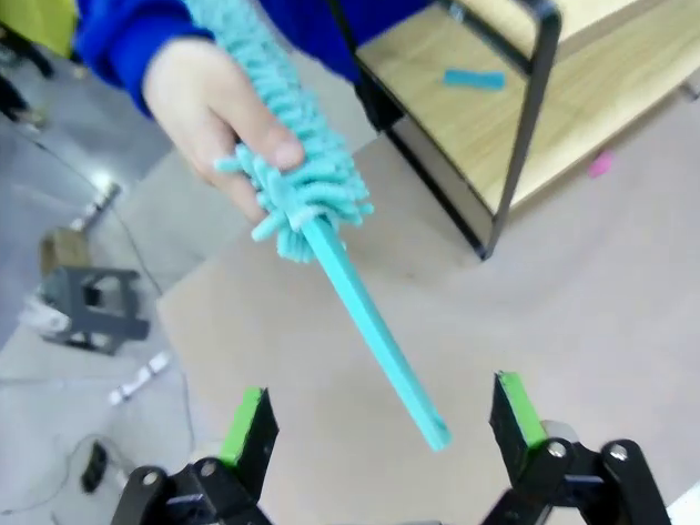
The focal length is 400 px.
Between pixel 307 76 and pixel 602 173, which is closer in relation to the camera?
pixel 602 173

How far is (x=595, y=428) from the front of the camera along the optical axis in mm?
355

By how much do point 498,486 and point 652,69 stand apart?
446 millimetres

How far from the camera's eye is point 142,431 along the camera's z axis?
1.52 metres

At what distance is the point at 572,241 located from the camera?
0.40 m

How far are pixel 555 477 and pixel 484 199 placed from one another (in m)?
0.23

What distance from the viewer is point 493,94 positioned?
29.0 cm

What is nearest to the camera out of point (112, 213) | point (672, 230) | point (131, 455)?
point (672, 230)

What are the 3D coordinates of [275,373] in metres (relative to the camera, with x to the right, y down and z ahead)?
(-0.089, 0.132, 0.464)

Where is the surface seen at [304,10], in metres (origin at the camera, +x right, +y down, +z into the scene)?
(-0.062, -0.344, 0.474)

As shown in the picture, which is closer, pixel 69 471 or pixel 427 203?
pixel 427 203

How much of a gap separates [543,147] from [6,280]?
123.40 inches

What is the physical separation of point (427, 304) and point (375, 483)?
21.3cm

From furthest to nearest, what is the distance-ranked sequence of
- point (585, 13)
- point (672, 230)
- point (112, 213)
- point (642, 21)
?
1. point (112, 213)
2. point (672, 230)
3. point (642, 21)
4. point (585, 13)

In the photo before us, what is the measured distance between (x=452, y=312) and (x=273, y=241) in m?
0.23

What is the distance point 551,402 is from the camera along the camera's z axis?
1.234 ft

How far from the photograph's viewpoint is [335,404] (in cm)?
43.8

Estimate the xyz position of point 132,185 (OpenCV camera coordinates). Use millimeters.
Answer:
(-1109, -394, 1827)

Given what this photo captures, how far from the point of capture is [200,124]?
186 millimetres

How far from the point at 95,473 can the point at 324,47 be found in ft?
6.85

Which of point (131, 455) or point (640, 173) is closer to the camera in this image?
point (640, 173)

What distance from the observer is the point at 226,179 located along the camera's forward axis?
191mm

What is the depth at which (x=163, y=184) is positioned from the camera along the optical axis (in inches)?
69.58
